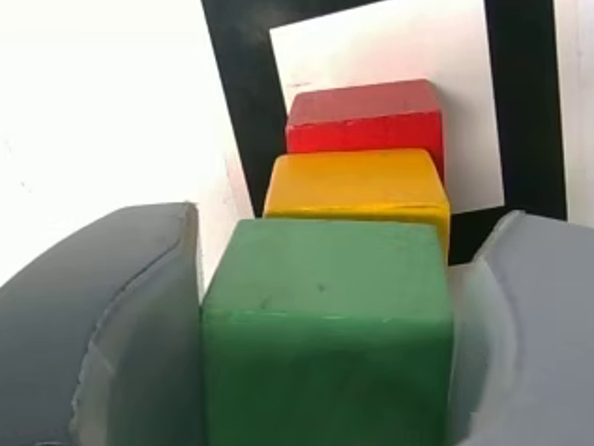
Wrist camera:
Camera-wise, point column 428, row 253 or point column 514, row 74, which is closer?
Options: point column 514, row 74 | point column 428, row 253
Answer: point column 428, row 253
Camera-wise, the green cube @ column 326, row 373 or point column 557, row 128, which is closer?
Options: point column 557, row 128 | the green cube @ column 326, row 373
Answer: the green cube @ column 326, row 373
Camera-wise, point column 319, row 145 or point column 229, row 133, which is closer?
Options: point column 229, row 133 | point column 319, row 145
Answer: point column 319, row 145
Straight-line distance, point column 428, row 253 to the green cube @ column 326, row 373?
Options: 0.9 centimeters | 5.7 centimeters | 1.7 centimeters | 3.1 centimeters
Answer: 3.1 centimeters
